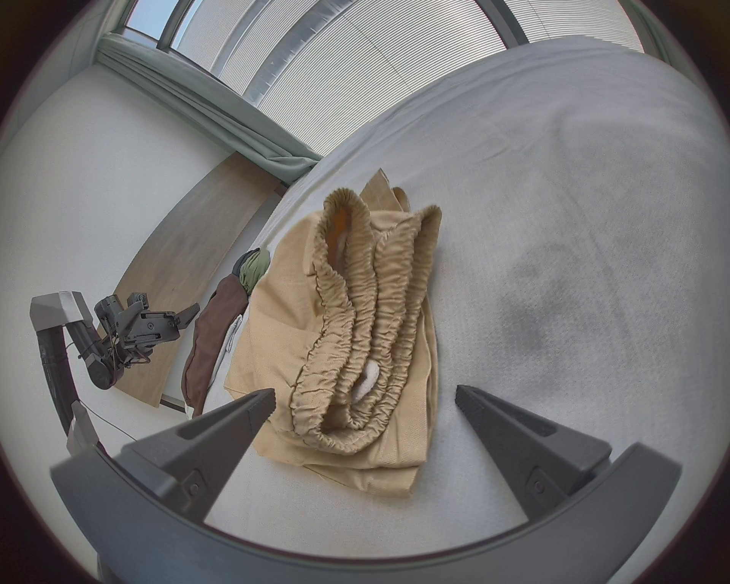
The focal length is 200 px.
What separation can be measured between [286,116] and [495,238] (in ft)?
4.471

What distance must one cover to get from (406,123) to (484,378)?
0.484 m

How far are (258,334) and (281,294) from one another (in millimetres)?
41

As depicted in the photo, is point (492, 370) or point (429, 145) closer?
point (492, 370)

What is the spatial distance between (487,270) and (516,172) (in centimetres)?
8.3

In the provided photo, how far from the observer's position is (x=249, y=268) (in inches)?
17.61

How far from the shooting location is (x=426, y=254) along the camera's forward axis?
0.358 feet

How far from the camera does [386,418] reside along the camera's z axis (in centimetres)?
8.6

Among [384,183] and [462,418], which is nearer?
[462,418]

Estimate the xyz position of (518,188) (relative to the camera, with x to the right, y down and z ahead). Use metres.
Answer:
(0.098, -0.067, 0.096)

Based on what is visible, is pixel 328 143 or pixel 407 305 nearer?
pixel 407 305

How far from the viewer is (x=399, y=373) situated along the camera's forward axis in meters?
0.095

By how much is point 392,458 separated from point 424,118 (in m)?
0.472

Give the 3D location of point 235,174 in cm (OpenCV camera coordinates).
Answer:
(-80.2, -74.3, 98.7)

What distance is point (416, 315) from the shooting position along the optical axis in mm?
104

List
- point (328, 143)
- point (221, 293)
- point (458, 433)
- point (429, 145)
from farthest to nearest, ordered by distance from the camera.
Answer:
point (328, 143) → point (221, 293) → point (429, 145) → point (458, 433)

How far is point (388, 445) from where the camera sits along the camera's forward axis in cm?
7.9

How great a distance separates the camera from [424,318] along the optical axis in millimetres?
104

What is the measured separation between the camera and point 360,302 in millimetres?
111

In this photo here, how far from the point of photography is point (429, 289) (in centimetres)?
11.3

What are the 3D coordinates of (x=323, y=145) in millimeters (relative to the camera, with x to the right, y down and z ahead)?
(-248, -913, 1039)

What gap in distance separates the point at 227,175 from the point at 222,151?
23.1 centimetres

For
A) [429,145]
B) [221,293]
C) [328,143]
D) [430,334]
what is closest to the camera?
[430,334]
